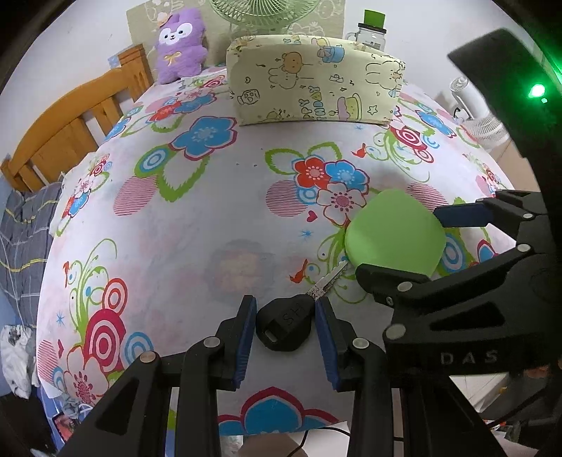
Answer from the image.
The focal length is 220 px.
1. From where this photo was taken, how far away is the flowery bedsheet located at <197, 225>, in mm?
approximately 157 millimetres
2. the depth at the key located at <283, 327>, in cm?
approximately 11.2 centimetres
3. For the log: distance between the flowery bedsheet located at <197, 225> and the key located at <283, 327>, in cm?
approximately 10.1 centimetres
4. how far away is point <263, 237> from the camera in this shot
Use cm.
approximately 15.2 centimetres
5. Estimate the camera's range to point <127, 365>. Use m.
approximately 0.103 metres
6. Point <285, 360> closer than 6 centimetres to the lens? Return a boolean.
false
